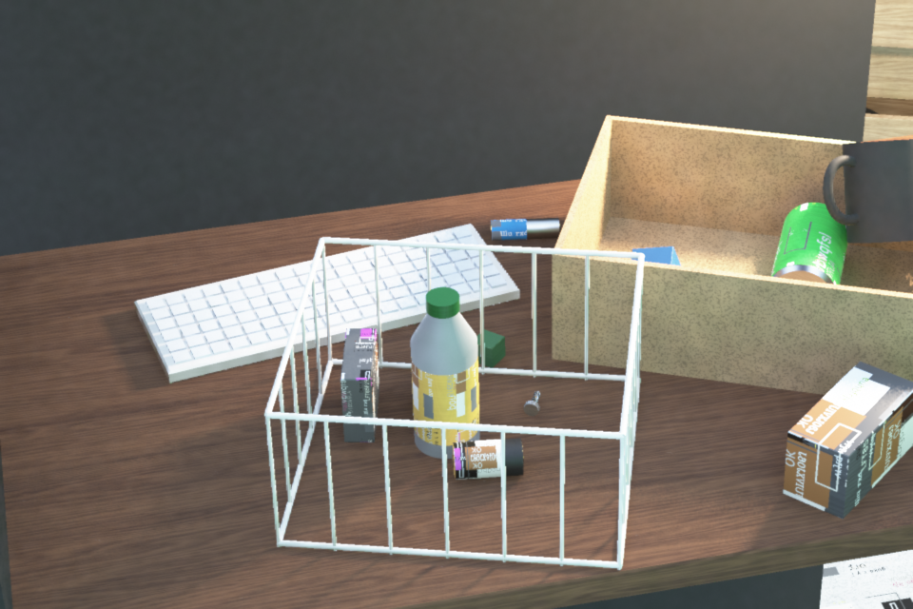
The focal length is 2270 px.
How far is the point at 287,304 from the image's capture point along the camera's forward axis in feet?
7.29

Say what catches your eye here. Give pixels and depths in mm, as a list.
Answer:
- cube (492, 348): 2141 mm
- keyboard (272, 299): 2228 mm

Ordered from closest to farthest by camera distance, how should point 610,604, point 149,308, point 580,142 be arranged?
point 149,308 < point 580,142 < point 610,604

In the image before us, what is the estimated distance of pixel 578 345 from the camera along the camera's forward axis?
84.57 inches

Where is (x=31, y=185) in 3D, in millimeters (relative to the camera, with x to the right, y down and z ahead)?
(-466, -131, 2489)

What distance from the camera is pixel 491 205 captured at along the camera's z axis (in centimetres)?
239.1

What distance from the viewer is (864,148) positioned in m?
2.18

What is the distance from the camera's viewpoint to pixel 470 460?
200.0 cm

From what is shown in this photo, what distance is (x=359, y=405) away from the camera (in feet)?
6.70

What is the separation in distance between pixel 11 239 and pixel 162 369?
0.44 metres

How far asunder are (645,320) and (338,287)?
32.2cm

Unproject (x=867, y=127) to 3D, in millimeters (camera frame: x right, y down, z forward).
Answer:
(643, -277, 3544)

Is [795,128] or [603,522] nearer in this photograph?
[603,522]

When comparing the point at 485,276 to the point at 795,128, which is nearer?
the point at 485,276

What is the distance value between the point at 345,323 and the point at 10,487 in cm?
36.8

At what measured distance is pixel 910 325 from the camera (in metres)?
2.04

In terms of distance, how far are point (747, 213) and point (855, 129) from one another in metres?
0.42

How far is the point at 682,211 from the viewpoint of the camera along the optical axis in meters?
2.34
